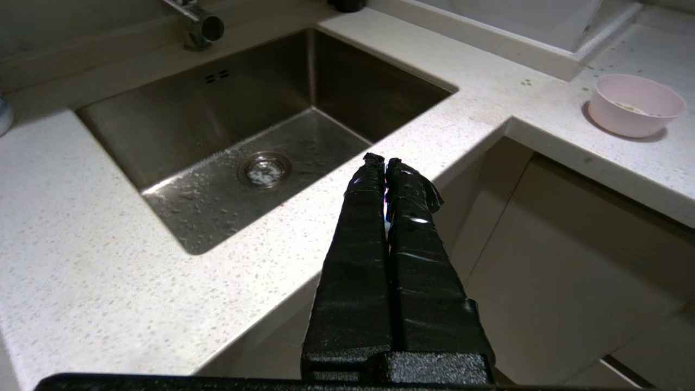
With sorted(objs, key=lambda o: o.x), would the curved faucet appear before or after a detection at the image's centre column?
Answer:
before
Does a rightward nudge carry the curved faucet away from the centre or toward the centre of the image?
Answer:
toward the centre
If your eyes travel up the frame, which of the round drain strainer or the curved faucet is the final one they meet?
Answer:
the curved faucet
